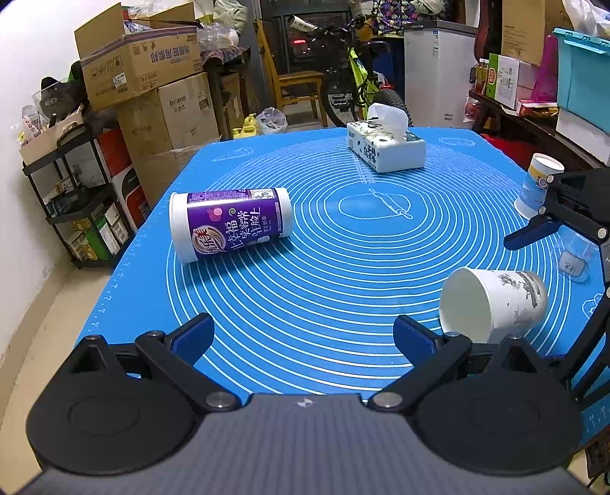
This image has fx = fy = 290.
the purple-labelled cup at (229, 225) width estimate (metres)	0.063
physical length of the purple-labelled cup at (229, 225) (metres)	0.126
front-most of the tissue box at (385, 149), the small blue-and-white cup at (538, 183)	small blue-and-white cup
